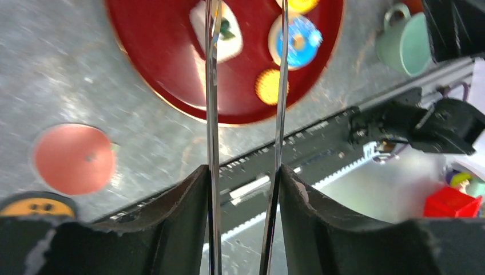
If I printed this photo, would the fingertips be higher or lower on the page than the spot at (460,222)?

higher

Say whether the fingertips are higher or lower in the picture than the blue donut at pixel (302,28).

lower

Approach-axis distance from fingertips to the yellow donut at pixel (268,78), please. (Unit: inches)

~7.8 in

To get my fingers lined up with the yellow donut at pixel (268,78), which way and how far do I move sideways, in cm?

right: 3.4 cm

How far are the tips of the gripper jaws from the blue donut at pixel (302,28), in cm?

~24.1 cm

